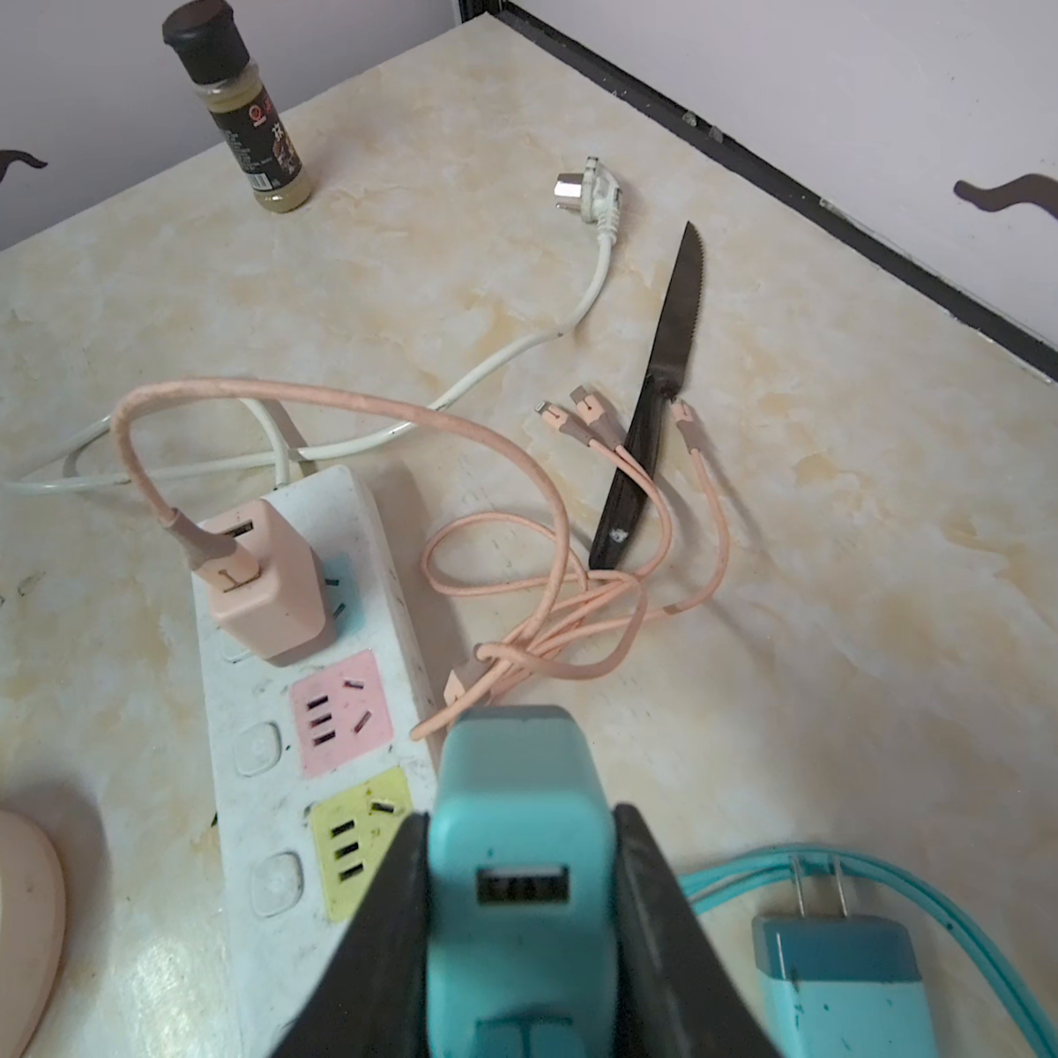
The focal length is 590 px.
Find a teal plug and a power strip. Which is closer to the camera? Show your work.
Teal plug: pixel (524, 979), depth ≈ 7.9 cm
Power strip: pixel (294, 872), depth ≈ 19.3 cm
Compare the depths: 7.9 < 19.3
Answer: teal plug
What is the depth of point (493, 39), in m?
0.490
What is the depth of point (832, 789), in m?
0.212
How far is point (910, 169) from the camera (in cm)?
32.8
